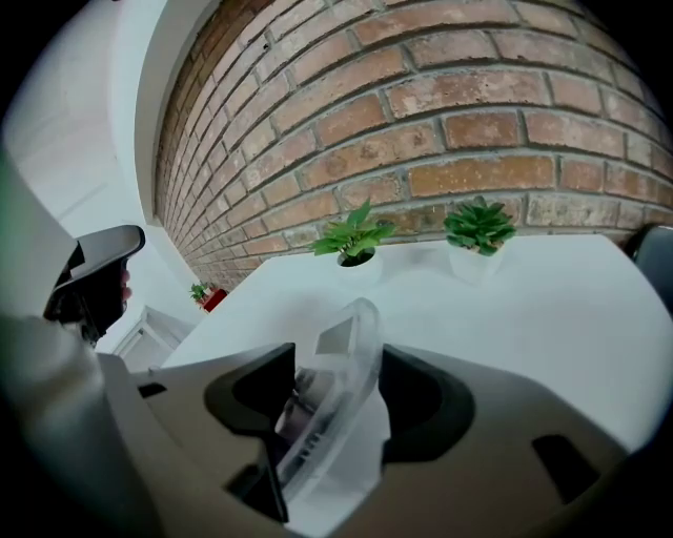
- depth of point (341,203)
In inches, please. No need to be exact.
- About 11 inches from the camera.
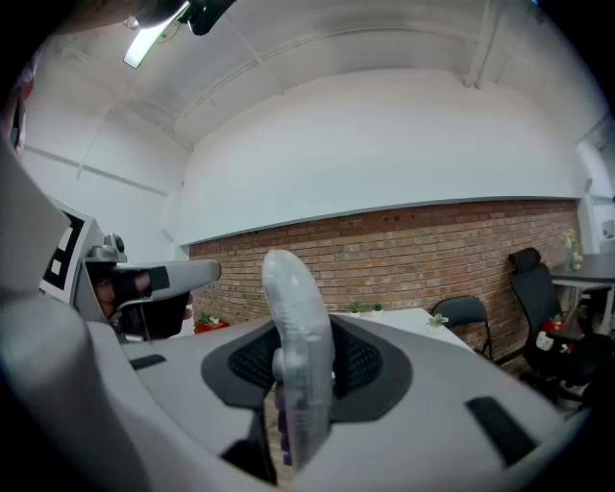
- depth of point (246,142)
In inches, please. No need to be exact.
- About 48 inches from the camera.
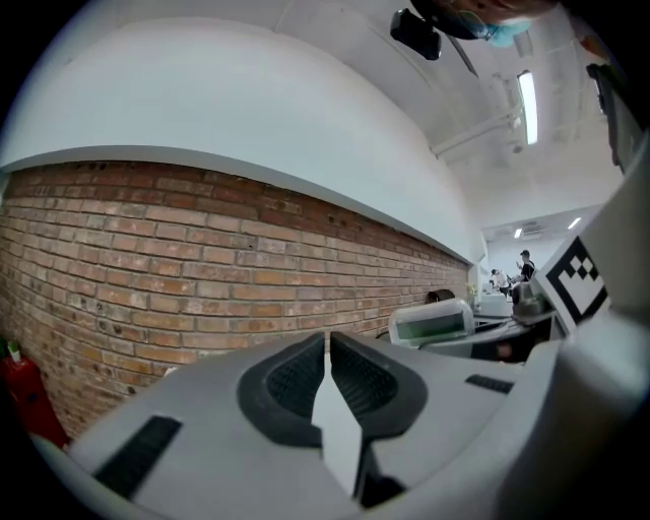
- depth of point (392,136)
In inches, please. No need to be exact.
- About 37 inches from the camera.
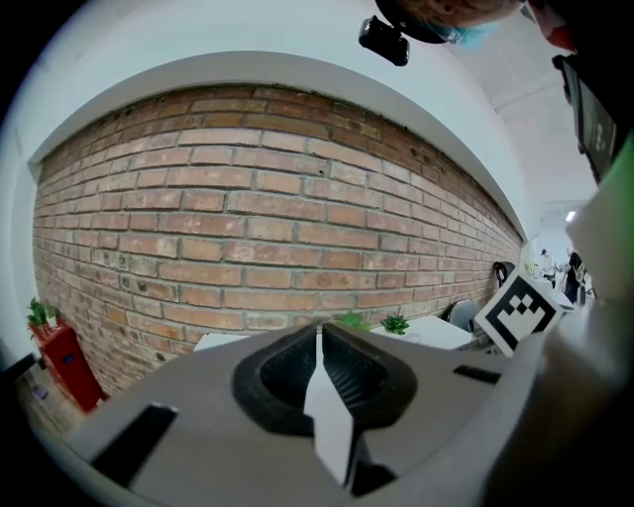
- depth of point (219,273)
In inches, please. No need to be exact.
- About 12 inches from the camera.
